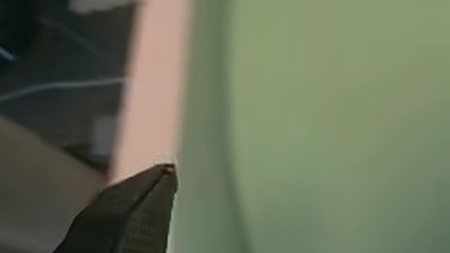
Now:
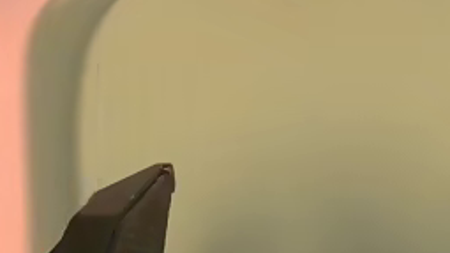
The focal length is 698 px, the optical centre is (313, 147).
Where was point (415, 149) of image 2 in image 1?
out of view
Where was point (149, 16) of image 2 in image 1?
out of view
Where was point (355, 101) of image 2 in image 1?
out of view
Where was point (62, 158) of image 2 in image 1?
out of view
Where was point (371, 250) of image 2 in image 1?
out of view
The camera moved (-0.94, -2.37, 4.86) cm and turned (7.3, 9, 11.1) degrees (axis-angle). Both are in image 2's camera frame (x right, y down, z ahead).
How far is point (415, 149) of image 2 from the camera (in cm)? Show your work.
In image 1: out of view, so can't triangulate
Depth ≈ 25.0 cm
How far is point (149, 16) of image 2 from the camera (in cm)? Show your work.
In image 1: out of view, so can't triangulate
Depth ≈ 30.4 cm
